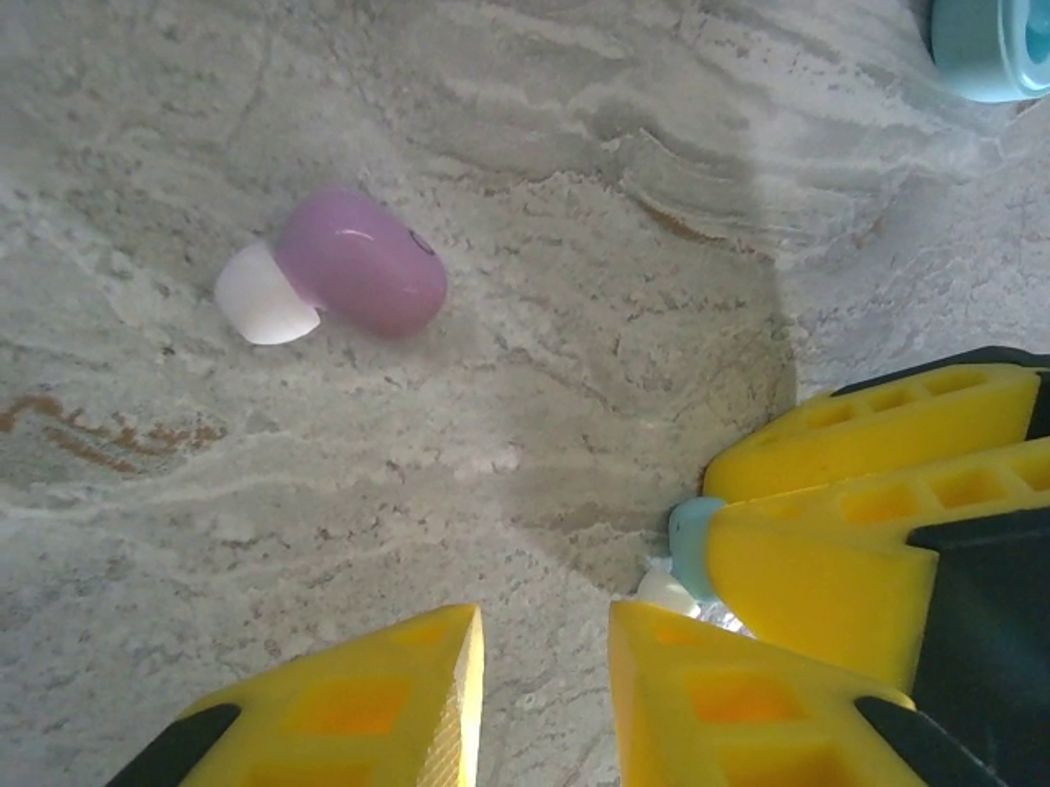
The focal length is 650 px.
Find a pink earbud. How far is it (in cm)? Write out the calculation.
Position in the image: (345, 258)
Endpoints: (265, 344), (408, 228)
Apparent size = √((408 - 265)² + (344 - 228)²) = 184 px
Actual size ≈ 2.3 cm
Distance = focal length · actual size / apparent size = 650 · 2.3 / 184 = 8.1 cm
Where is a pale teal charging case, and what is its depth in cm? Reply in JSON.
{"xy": [990, 41], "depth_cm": 13.3}
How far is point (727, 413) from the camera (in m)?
0.136
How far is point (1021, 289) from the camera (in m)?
0.194
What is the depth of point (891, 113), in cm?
14.4
